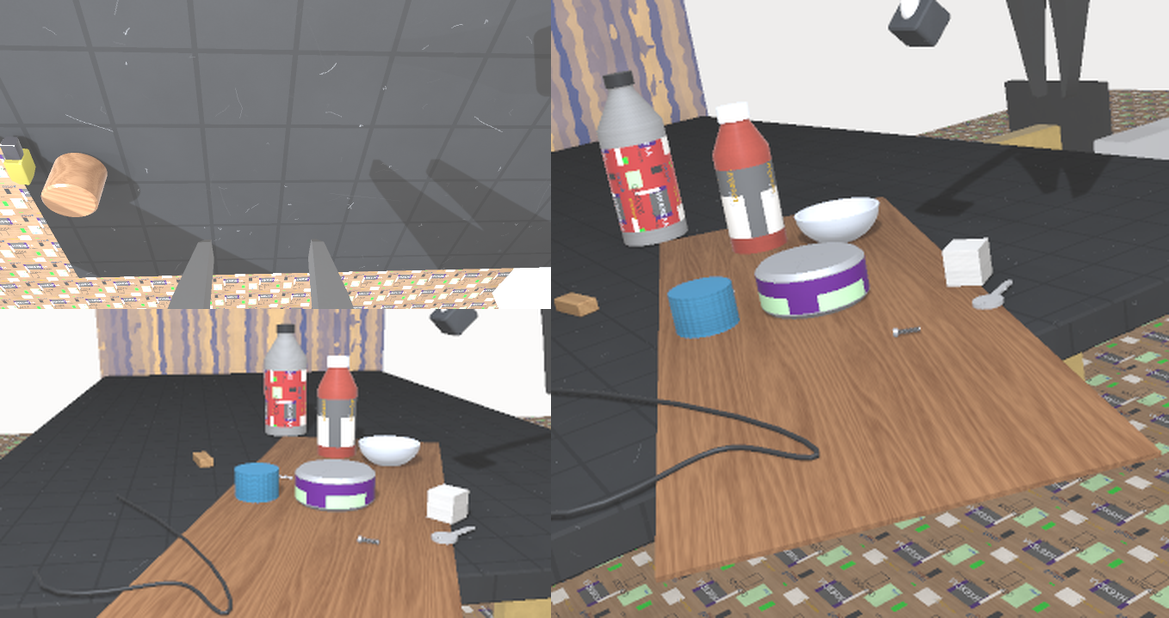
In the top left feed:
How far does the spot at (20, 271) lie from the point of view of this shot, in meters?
It's about 1.909 m away.
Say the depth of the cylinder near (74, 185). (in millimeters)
That's 239 mm.
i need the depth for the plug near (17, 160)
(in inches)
Close to 9.6 in.
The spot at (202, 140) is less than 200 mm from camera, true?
no
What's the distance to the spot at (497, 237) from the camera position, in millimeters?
Around 351 mm.
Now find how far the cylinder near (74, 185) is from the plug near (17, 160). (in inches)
My estimate is 1.5 in.
